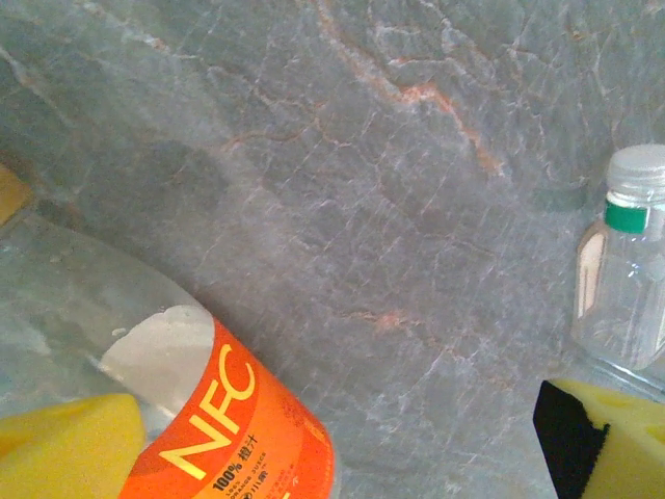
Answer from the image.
[INFO] sideways move to the orange label at (243, 441) (cm; use signs: + is right): -2.5
[INFO] the orange label at (243, 441) vertical displacement from fingertip boresight, wrist camera (cm; count down as positive): +2.7
[INFO] the orange label at (243, 441) camera depth (cm): 11.6
